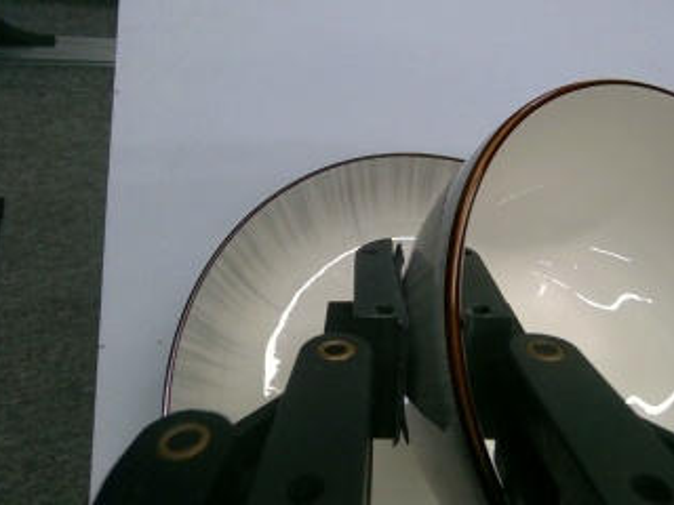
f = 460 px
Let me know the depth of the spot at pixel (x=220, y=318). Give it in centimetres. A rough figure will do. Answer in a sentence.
The spot at pixel (x=220, y=318) lies at roughly 16 cm from the camera.

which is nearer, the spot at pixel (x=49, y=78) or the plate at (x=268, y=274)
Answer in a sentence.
Checking the spot at pixel (x=49, y=78) against the plate at (x=268, y=274), the one with less depth is the plate at (x=268, y=274).

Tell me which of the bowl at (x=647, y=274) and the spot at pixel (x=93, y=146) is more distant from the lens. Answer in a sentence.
Between the bowl at (x=647, y=274) and the spot at pixel (x=93, y=146), the more distant from the lens is the spot at pixel (x=93, y=146).

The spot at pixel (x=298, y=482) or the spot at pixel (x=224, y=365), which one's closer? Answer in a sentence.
Of the two, the spot at pixel (x=224, y=365) and the spot at pixel (x=298, y=482), the one nearest the camera is the spot at pixel (x=298, y=482).

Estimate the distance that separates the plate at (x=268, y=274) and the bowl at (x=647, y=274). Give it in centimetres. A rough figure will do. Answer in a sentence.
The plate at (x=268, y=274) and the bowl at (x=647, y=274) sit about 12 cm from each other.

